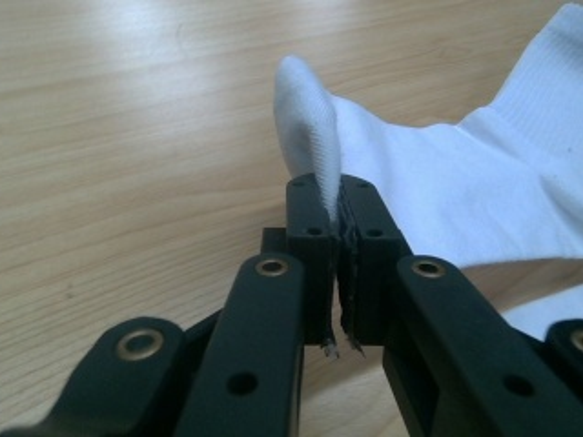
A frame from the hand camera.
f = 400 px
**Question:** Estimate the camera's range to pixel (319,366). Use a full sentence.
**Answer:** From where the picture was taken, pixel (319,366) is about 14.1 cm away.

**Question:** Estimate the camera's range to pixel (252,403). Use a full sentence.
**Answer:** From where the picture was taken, pixel (252,403) is about 4.8 cm away.

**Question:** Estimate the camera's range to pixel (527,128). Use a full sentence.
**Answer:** From where the picture was taken, pixel (527,128) is about 19.5 cm away.

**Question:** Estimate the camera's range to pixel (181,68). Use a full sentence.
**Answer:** From where the picture was taken, pixel (181,68) is about 23.6 cm away.

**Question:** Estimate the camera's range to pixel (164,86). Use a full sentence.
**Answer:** From where the picture was taken, pixel (164,86) is about 22.4 cm away.

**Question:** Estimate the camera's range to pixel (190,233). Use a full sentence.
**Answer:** From where the picture was taken, pixel (190,233) is about 16.7 cm away.

